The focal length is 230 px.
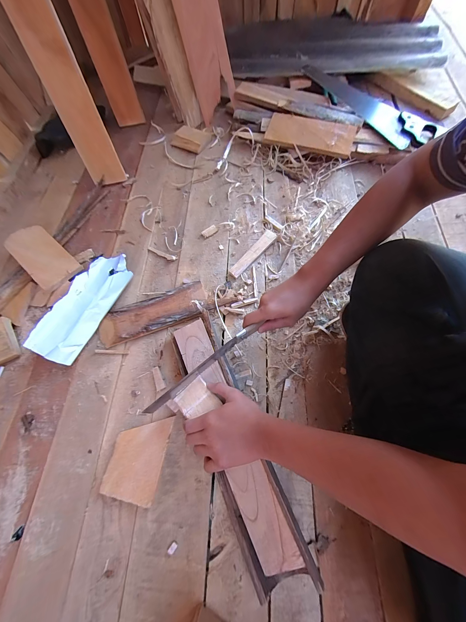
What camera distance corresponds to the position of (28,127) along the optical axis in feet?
2.680

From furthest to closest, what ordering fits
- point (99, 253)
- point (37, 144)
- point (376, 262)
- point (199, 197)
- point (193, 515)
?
point (37, 144) → point (199, 197) → point (99, 253) → point (193, 515) → point (376, 262)

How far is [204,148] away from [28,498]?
0.950m

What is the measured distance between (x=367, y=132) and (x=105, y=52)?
87.5 centimetres

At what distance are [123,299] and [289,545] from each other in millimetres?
535

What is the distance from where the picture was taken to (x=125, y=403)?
0.461 metres

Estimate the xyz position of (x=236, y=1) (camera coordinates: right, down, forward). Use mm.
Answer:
(12, -1079, 811)

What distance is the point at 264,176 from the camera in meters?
0.681

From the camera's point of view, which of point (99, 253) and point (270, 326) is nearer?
point (270, 326)

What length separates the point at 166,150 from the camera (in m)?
0.746

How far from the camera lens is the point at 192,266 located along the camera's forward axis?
58.0 centimetres

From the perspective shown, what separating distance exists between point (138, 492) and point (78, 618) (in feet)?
0.570

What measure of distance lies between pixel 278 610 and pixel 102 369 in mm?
480

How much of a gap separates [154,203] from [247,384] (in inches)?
21.68

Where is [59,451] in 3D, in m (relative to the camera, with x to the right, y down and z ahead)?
(-0.318, 0.257, 0.426)

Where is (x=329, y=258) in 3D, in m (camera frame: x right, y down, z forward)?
(0.153, -0.084, 0.368)

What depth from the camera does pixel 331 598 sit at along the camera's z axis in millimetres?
336

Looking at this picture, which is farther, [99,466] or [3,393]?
[3,393]

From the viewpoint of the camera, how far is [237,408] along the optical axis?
35.3cm

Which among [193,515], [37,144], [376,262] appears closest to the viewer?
[376,262]

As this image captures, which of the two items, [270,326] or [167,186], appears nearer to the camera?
[270,326]

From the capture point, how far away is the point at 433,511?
170 millimetres

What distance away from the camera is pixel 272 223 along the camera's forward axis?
1.976 feet
